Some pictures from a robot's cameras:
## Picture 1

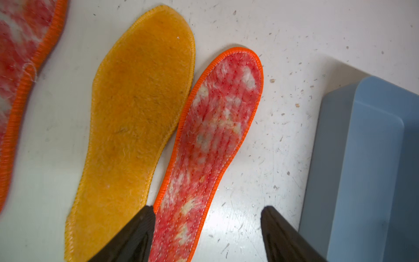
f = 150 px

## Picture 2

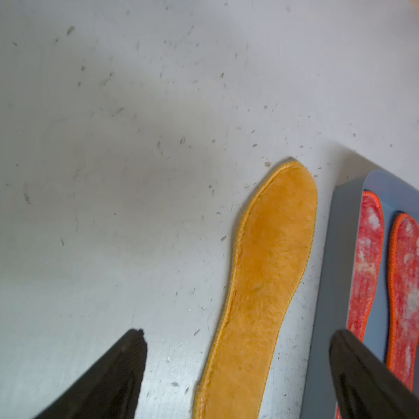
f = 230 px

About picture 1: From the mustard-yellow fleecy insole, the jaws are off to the right as seen in the photo.
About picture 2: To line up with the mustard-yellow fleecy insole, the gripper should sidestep right.
